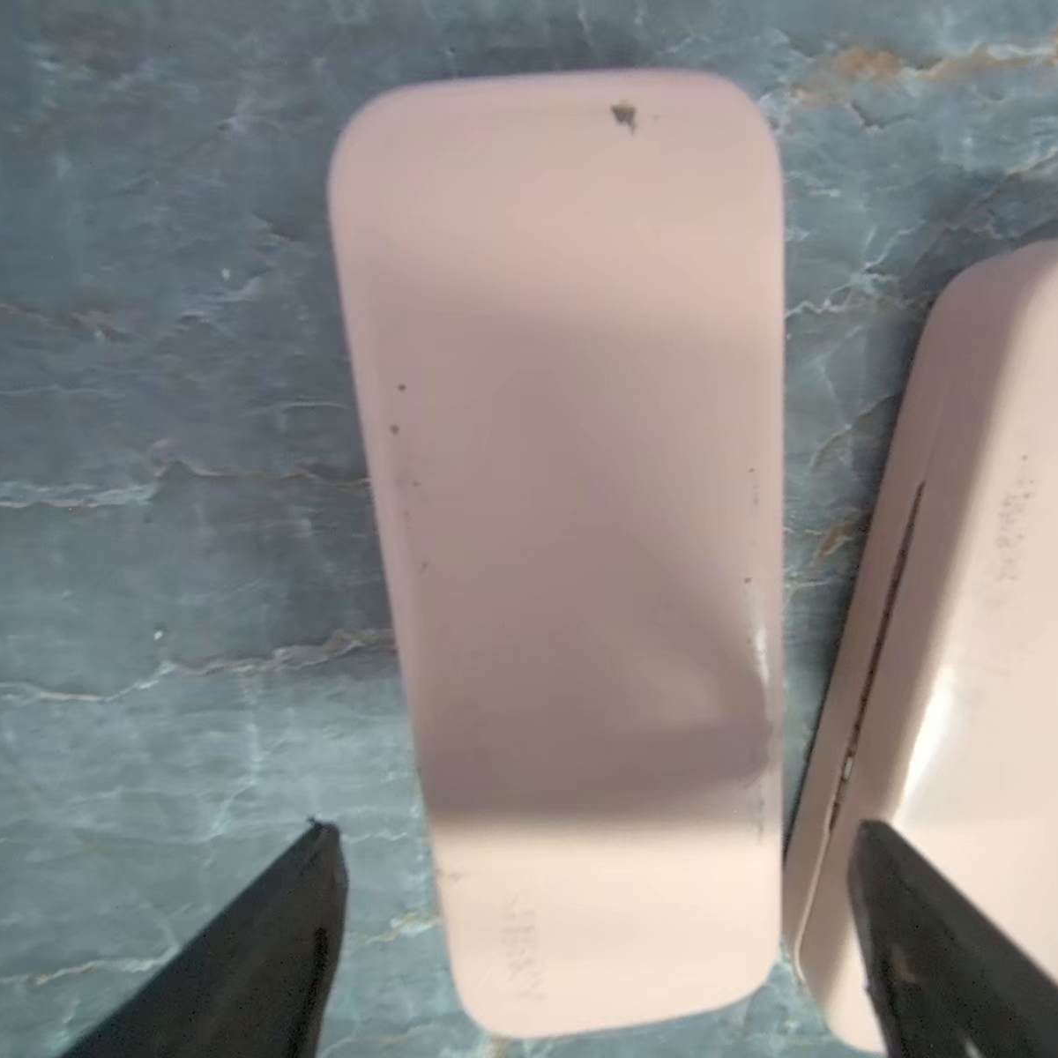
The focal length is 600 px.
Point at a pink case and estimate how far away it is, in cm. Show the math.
Pixel: (555, 218)
Edge pixels: (387, 572), (781, 524)
Apparent span = √((781 - 387)² + (572 - 524)²) = 397 px
Real span ≈ 6.4 cm
Depth = focal length × real span / apparent span = 600 × 6.4 / 397 = 9.7 cm
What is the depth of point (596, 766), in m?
0.103
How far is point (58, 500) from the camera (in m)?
0.117
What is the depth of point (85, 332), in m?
0.111
